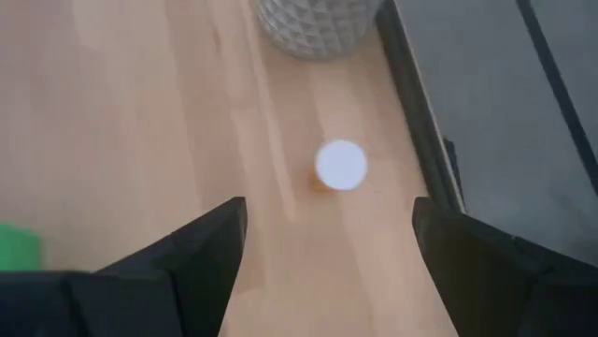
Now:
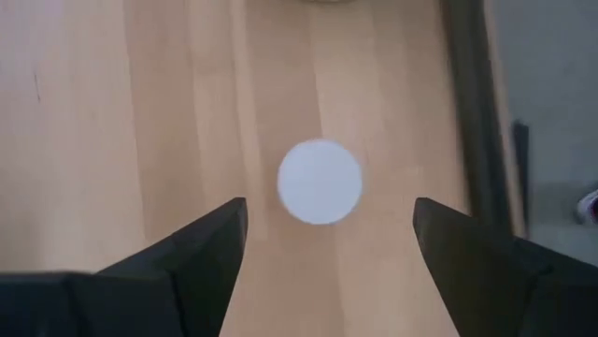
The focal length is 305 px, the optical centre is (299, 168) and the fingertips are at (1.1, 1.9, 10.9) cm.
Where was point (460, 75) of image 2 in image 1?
[407, 105]
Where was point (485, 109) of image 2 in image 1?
[426, 123]
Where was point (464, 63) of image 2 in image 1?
[409, 98]
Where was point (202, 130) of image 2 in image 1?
[242, 149]
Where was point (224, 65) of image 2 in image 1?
[254, 105]
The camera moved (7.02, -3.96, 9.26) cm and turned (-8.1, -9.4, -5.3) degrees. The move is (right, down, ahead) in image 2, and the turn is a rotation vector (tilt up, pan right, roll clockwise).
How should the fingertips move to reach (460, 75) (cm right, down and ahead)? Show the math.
Same point in image 1: (407, 105)
Lens distortion: small
Corrected for the turn = (407, 105) rotated by (8.1, 9.4, 5.3) degrees = (482, 65)
Shift in x = 482 - 460 = 22 px
Pixels from centre = 482 - 299 = 183 px
Depth = (focal length × move right - pixels from centre × move ahead) / shift = (305 × 7.02 - 183 × 9.26) / 22 = (2141.1 - 1694.58) / 22 = 446.52 / 22 = 20.3 cm
Right of the camera = (x - centre x) × depth / focal length = (460 - 299) × 20.3 / 305 = 10.7 cm
Down from the camera = (y - centre y) × depth / focal length = (75 - 168) × 20.3 / 305 = -6.2 cm
Offset = (right, down, depth) - fingertips = (10.7, -6.2, 20.3) - (1.1, 1.9, 10.9) = (9.6, -8.1, 9.4) cm
Between the fingers? no
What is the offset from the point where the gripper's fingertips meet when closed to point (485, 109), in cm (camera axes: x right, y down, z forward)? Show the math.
Same point in image 1: (426, 123)
Lens distortion: small
Corrected for the turn = (426, 123) rotated by (8.1, 9.4, 5.3) degrees = (501, 87)
Shift in y = 87 - 109 = -22 px
Pixels from centre = 87 - 168 = -81 px
Depth = (focal length × move down - pixels from centre × move ahead) / shift = (305 × (-3.96) - (-81) × 9.26) / (-22) = (-1207.8 - (-750.06)) / (-22) = -457.74 / (-22) = 20.8 cm
Right of the camera ≈ 12.8 cm
Down from the camera ≈ -4.1 cm
Offset = (right, down, depth) - fingertips = (12.8, -4.1, 20.8) - (1.1, 1.9, 10.9) = (11.7, -6.0, 9.9) cm
Between the fingers? no
